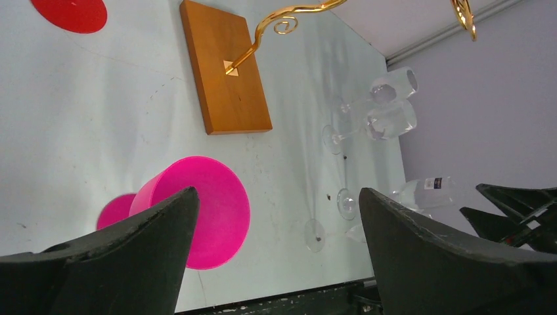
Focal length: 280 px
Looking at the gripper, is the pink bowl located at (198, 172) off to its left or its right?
left
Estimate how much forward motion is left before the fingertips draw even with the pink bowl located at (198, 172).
around 2.3 in
